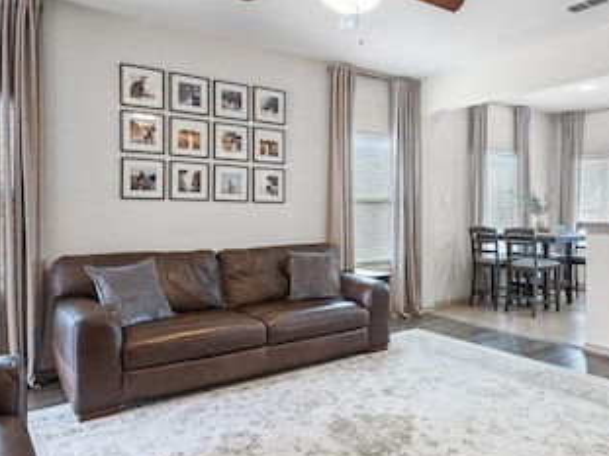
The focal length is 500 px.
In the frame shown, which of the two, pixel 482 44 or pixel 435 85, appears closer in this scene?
pixel 482 44

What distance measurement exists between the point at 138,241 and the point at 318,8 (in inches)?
91.8

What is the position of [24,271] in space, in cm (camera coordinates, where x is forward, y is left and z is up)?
(373, 182, -28)

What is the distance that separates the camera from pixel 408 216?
5454mm

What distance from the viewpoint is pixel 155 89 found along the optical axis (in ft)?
14.1

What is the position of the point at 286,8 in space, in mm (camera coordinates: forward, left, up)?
(3730, 96, 1642)

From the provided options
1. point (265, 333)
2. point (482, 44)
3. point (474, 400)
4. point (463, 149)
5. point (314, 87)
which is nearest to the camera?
point (474, 400)

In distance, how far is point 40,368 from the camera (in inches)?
154

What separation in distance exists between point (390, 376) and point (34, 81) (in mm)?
3185

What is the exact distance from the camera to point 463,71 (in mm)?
5026

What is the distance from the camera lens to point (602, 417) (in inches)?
101

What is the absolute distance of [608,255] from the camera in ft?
12.3

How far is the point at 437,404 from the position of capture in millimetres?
2910

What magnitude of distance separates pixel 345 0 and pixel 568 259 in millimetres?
4884

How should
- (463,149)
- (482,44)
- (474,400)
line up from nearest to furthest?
1. (474,400)
2. (482,44)
3. (463,149)

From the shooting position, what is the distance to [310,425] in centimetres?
275

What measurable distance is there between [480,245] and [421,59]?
245cm

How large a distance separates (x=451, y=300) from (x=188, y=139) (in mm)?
3666

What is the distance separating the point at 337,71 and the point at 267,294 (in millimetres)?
2357

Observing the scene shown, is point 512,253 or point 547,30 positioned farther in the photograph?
point 512,253

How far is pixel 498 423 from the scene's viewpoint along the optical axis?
8.49ft

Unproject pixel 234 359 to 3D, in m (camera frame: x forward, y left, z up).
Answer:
(3.45, 0.42, -0.86)

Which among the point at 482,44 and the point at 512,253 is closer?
the point at 482,44
